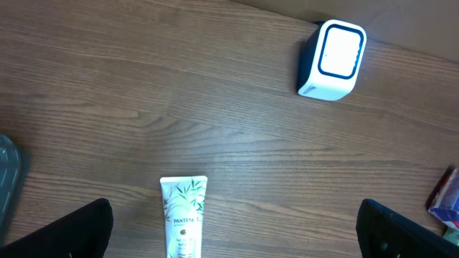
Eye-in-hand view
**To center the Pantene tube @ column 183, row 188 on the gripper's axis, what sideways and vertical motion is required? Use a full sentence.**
In gripper coordinates, pointing the fingers straight at the Pantene tube @ column 183, row 188 calls for a shift of 7.8 centimeters left and 18.4 centimeters down.

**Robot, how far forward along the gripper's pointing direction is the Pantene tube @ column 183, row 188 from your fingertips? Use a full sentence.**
The gripper's remaining advance to be level with the Pantene tube @ column 183, row 188 is 23.1 centimeters.

